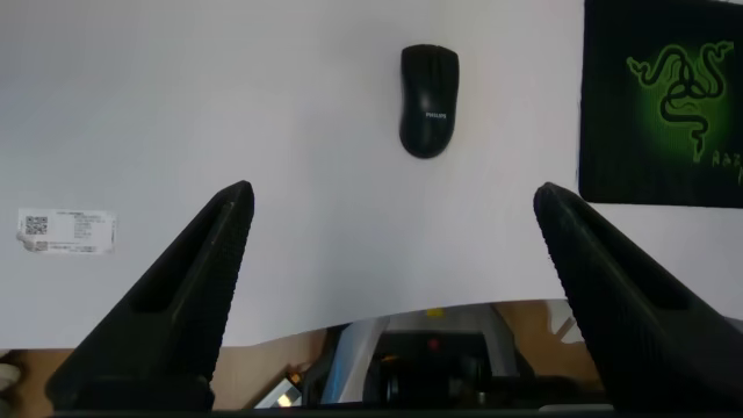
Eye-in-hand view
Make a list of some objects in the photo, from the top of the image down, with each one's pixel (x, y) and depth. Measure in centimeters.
1. black computer mouse: [430, 74], 35.7 cm
2. black green mouse pad: [662, 122], 43.9 cm
3. white paper label: [47, 231], 32.8 cm

